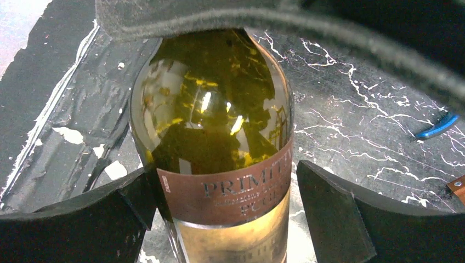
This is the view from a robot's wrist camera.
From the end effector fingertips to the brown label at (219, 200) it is 2.3 inches.
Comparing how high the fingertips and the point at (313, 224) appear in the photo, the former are higher.
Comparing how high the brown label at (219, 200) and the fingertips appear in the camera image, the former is lower.
